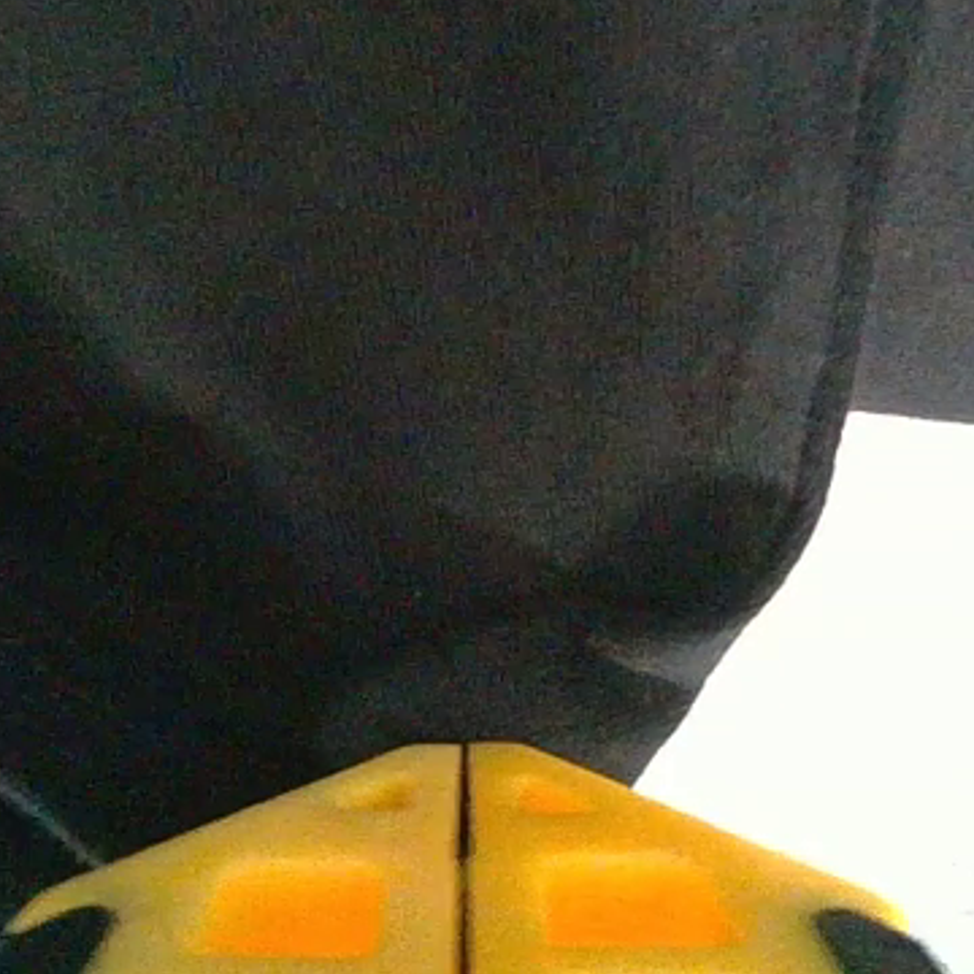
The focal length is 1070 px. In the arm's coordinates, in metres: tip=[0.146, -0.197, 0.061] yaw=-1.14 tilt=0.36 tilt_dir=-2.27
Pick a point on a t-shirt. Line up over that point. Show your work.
T-shirt: pixel (242, 239)
Where the gripper would land: (405, 471)
Offset right in the picture ≈ -0.014 m
Offset up in the picture ≈ 0.031 m
Picture right, in the arm's axes = (cos(yaw), sin(yaw)) = (cos(-1.14), sin(-1.14)) = (0.418, -0.909)
Picture up, in the arm's axes = (-sin(yaw), cos(yaw)) = (0.909, 0.418)
Move = offset right * picture right + offset up * picture up = -0.014 * (0.418, -0.909) + 0.031 * (0.909, 0.418) = (0.022, 0.026) m
Target = tip + move = (0.146, -0.197) + (0.022, 0.026) = (0.168, -0.171) m
Distance to move = sqrt(0.022^2 + 0.026^2) = 0.034 m
Lined up already (within 0.02 m)? 0.034 >= 0.02, so no
